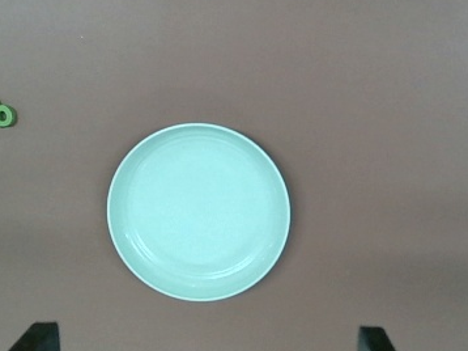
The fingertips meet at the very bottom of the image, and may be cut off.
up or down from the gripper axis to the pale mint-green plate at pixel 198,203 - down
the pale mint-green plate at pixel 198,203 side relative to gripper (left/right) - left
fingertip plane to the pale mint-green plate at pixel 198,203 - 40.1 cm
